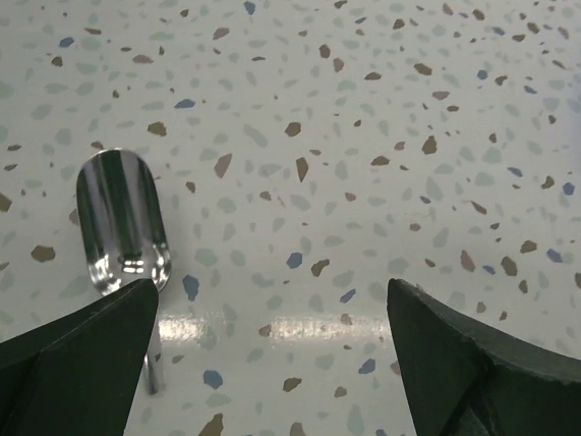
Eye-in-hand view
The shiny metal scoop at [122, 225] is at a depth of 285 mm.
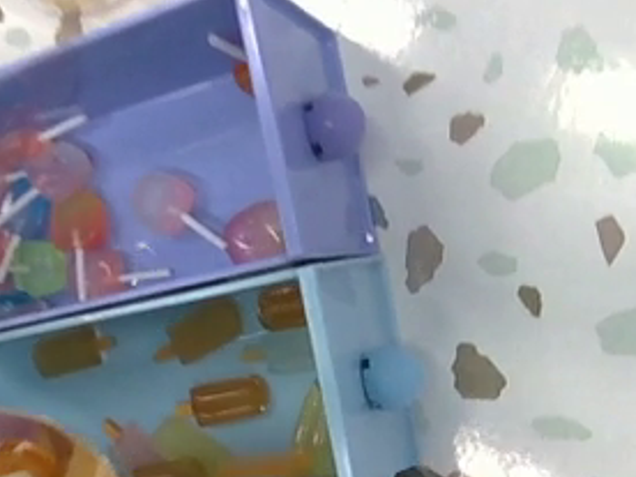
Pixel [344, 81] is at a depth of 303 mm.
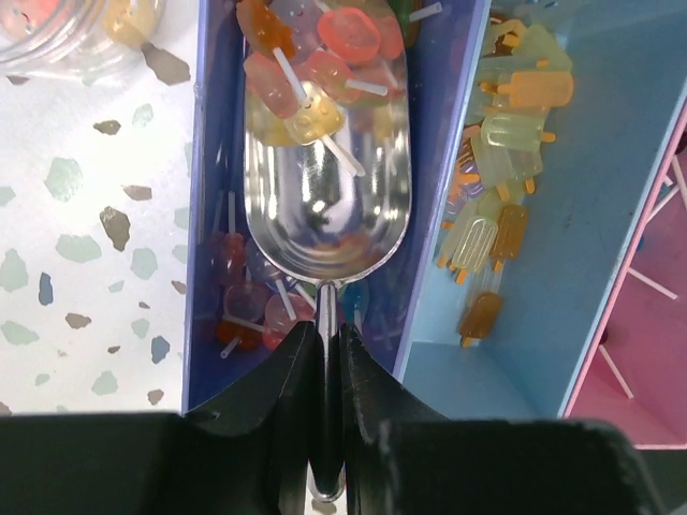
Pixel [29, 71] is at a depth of 162 mm.
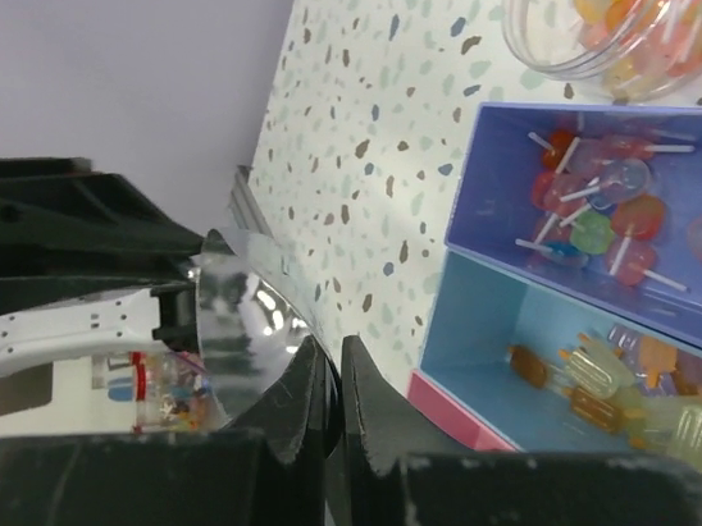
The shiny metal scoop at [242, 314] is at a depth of 165 mm.
